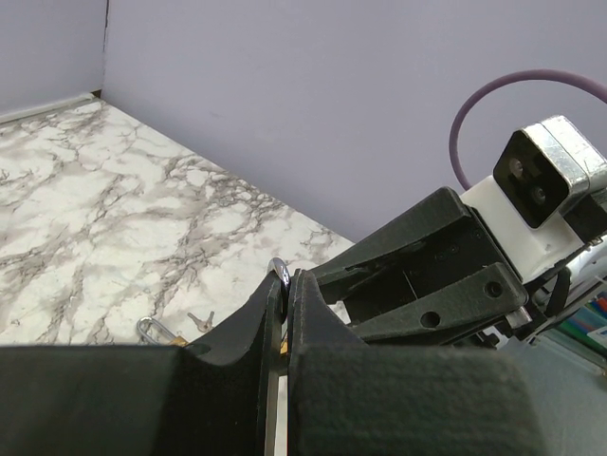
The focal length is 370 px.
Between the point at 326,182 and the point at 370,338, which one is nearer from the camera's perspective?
the point at 370,338

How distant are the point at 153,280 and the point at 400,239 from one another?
1.282ft

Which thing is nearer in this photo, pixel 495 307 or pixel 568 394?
pixel 495 307

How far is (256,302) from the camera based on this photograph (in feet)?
0.346

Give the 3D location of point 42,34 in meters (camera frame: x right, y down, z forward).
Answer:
(-0.442, -0.331, 0.615)

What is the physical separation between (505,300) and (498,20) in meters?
0.544

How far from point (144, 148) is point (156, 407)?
75.0 cm

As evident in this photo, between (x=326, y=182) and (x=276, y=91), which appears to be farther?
(x=326, y=182)

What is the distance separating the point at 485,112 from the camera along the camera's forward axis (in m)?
0.611

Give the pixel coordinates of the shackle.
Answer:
(279,270)

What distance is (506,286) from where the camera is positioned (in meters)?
0.173

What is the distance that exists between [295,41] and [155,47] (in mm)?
291

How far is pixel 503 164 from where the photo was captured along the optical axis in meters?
0.195

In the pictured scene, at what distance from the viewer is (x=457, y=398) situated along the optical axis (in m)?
0.030

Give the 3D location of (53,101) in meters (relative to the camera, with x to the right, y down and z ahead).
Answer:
(-0.480, -0.249, 0.697)

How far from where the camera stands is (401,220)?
8.05 inches

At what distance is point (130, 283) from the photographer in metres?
0.474

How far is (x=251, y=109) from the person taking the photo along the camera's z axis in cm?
72.6
